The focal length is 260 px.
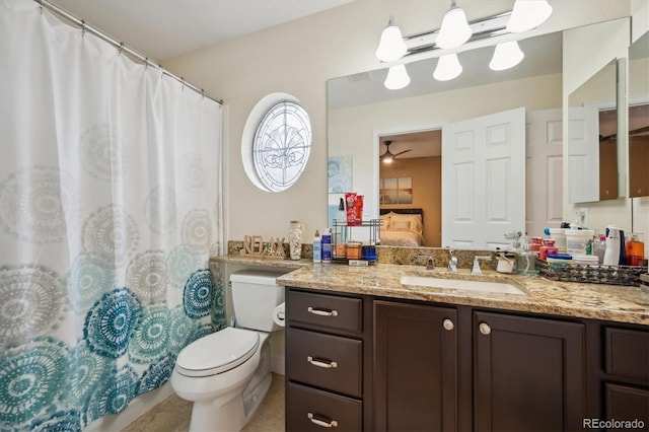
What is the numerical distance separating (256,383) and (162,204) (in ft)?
4.24

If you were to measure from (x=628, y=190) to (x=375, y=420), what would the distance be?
1470mm

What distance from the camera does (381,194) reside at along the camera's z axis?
5.30ft

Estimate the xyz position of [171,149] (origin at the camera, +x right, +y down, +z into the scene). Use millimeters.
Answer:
(-982, -427, 1693)

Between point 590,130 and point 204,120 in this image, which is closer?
point 590,130

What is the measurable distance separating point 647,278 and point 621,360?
42 centimetres

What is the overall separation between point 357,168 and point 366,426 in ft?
4.36

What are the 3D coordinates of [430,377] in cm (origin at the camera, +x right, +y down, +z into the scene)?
(41, 62, 101)

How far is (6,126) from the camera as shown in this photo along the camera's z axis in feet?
3.33

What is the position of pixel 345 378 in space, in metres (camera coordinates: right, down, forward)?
(0.09, 0.70, 1.13)

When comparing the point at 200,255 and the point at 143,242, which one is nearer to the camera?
the point at 143,242

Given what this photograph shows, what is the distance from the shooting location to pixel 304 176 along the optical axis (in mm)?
1869

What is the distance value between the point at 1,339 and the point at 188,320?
0.88 meters

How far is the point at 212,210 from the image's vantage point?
2.02m

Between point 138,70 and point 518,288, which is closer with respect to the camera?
point 518,288

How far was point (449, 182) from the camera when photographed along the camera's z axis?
58.7 inches

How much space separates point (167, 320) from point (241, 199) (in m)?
0.96

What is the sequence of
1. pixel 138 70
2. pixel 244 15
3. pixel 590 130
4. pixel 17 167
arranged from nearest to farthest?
pixel 17 167 < pixel 590 130 < pixel 138 70 < pixel 244 15

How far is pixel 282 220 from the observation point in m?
1.95

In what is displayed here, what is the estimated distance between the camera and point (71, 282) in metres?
1.18

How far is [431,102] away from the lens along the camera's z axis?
1532 mm

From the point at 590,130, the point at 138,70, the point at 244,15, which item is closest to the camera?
the point at 590,130

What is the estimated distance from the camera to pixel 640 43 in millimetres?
1131
